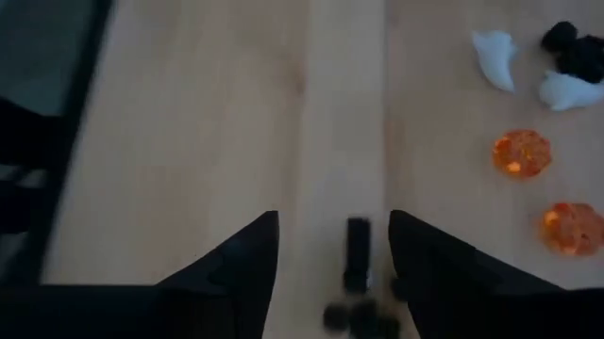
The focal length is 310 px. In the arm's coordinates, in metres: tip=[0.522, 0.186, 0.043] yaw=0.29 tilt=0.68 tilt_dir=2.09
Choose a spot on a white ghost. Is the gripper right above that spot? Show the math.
White ghost: pixel (494, 45)
Going straight down, the gripper lands at: (341, 235)
Error right in the picture ≈ 0.083 m
Error up in the picture ≈ 0.097 m
Picture right, in the arm's axes = (cos(yaw), sin(yaw)) = (cos(0.29), sin(0.29)) = (0.958, 0.286)
Picture up, in the arm's axes = (-sin(yaw), cos(yaw)) = (-0.286, 0.958)
Move = error right · picture right + error up · picture up = 0.083 · (0.958, 0.286) + 0.097 · (-0.286, 0.958) = (0.052, 0.117) m
New position = tip + move = (0.522, 0.186) + (0.052, 0.117) = (0.574, 0.303) m
Distance to move = √(0.052² + 0.117²) = 0.128 m
Lined up (within 0.02 m)? 0.128 ≥ 0.02, so no
